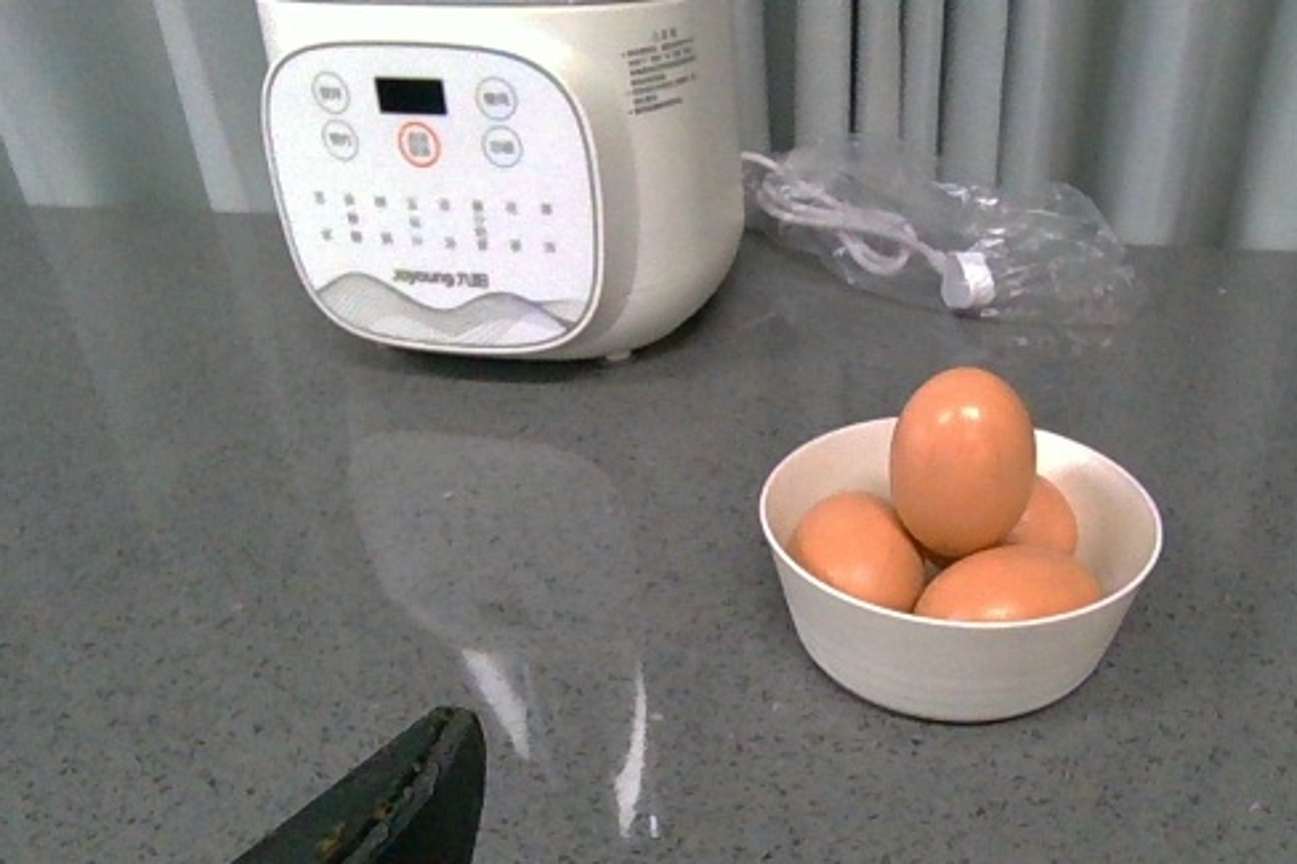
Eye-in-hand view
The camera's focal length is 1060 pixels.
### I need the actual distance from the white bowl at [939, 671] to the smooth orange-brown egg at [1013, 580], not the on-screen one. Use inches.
1.3 in

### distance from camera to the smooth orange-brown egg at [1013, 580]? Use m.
0.290 m

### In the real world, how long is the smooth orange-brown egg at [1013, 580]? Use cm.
4.8 cm

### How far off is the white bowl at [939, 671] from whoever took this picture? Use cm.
28.2 cm

